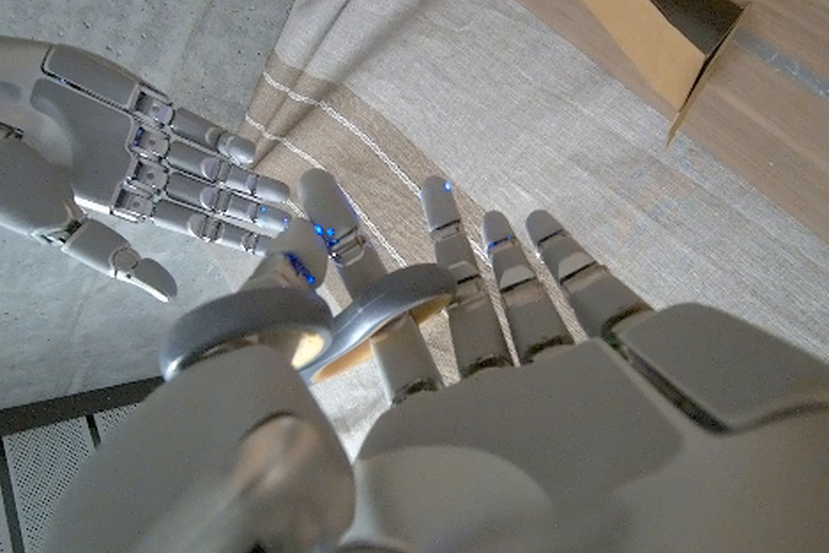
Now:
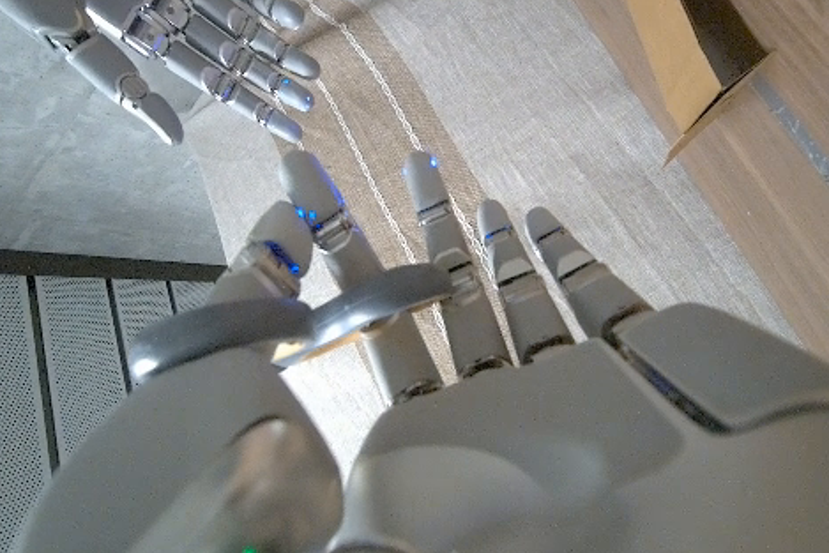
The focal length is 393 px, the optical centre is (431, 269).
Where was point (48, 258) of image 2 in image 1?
[102, 394]
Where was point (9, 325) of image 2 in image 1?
[78, 468]
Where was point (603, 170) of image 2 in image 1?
[605, 162]
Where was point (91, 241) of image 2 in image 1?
[137, 366]
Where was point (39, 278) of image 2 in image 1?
[98, 415]
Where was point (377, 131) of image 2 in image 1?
[376, 189]
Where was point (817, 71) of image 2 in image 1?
[802, 11]
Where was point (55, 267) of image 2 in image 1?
[110, 401]
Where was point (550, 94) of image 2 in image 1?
[533, 105]
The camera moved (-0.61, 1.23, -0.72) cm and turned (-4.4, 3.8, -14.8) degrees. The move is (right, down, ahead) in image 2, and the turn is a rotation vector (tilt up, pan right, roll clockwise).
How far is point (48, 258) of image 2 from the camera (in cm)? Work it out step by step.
Same point in image 1: (102, 394)
Lens distortion: small, but non-square pixels can throw off triangulation
Estimated depth ≈ 124.2 cm
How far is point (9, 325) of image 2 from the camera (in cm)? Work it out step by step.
Same point in image 1: (78, 468)
Lens distortion: small, but non-square pixels can throw off triangulation
Estimated depth ≈ 110.4 cm
